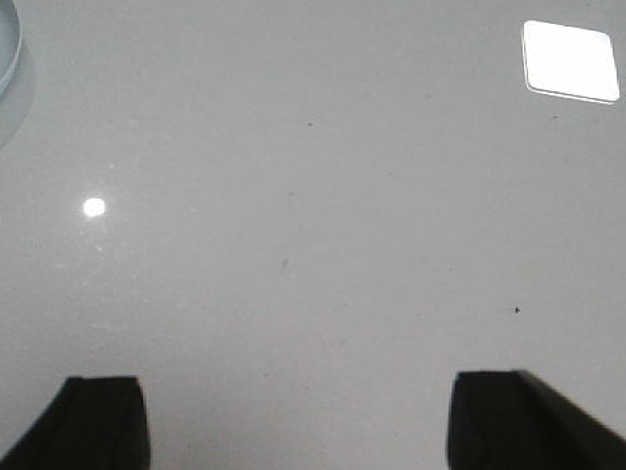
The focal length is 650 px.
Prompt: depth of the spot at (7, 297)
In centimetres, please.
Response: 37.6 cm

Prompt: Can you tell me whether the spot at (475, 327) or the spot at (461, 392) is closer to the camera?
Response: the spot at (461, 392)

Prompt: When you look at this picture and think about how far things are from the camera, which would you say is nearer, the spot at (535, 426) or the spot at (160, 183)?
Response: the spot at (535, 426)

Prompt: How far is it from the spot at (160, 183) over to the spot at (461, 392) in centimetres?
Response: 35.4 cm

